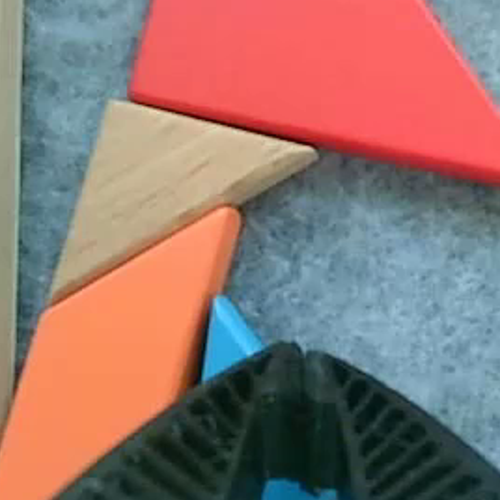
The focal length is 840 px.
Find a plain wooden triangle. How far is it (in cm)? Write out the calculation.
Position in the image: (163, 166)
Endpoints: (116, 101), (182, 225)
Apparent span = √((182 − 116)² + (225 − 101)²) = 140 px
Actual span ≈ 2.3 cm
Depth = focal length × actual span / apparent span = 840 × 2.3 / 140 = 13.8 cm
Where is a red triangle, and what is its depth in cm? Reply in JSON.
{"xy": [288, 27], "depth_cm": 13.4}
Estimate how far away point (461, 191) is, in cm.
13.8
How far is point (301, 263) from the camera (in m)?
0.14
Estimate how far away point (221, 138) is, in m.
0.13
